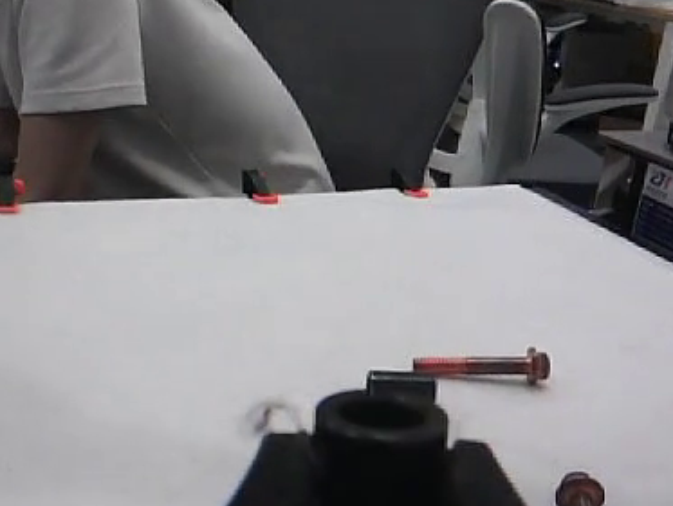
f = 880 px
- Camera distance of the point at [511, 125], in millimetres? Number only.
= 1193
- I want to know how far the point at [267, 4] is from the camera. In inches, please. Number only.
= 51.1
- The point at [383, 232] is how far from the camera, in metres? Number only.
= 0.706
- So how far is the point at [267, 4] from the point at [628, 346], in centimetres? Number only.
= 91.2
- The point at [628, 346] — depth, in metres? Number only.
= 0.541
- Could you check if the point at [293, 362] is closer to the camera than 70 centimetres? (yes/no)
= yes
